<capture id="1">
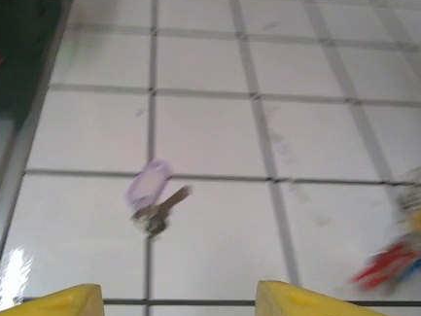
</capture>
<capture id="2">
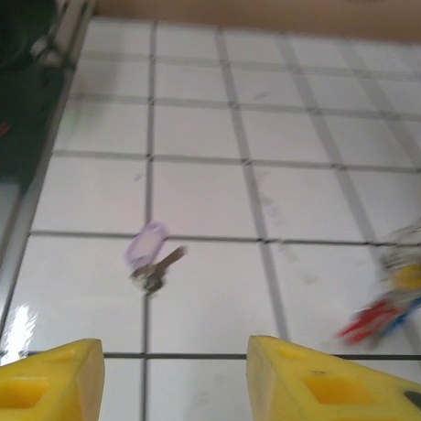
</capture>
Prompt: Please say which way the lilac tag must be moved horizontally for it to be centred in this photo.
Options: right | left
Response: right

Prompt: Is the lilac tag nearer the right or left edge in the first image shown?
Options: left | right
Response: left

